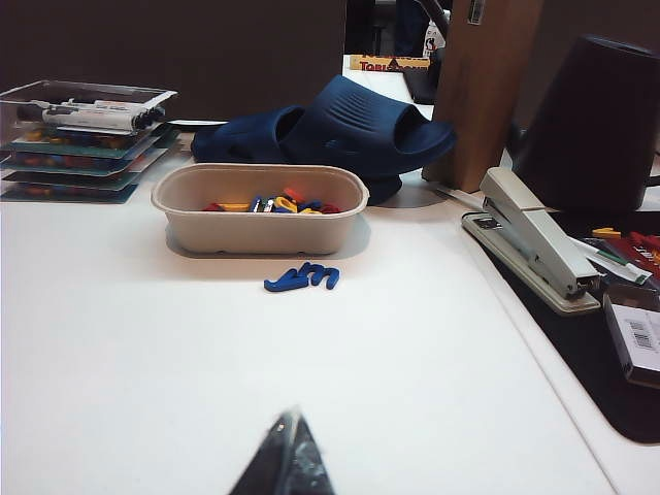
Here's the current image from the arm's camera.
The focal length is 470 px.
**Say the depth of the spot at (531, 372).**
31.3 cm

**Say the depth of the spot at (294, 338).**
32.8 cm

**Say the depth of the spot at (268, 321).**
34.2 cm

